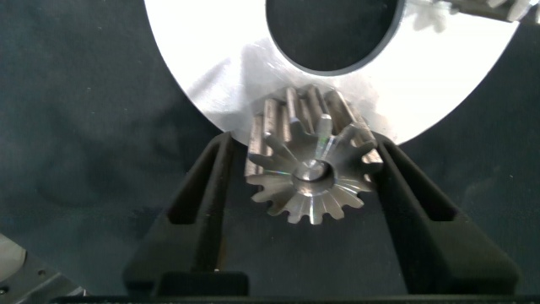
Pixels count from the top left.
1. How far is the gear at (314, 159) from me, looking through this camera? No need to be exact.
Approx. 100 millimetres
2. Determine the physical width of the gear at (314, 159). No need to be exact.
Approx. 47 millimetres
